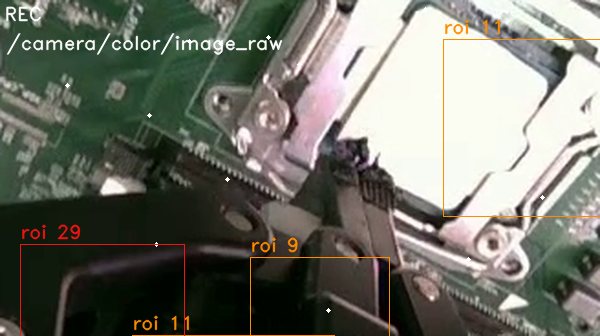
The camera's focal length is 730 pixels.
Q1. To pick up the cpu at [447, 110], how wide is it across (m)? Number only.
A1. 0.042

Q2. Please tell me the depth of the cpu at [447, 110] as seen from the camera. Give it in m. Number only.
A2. 0.179

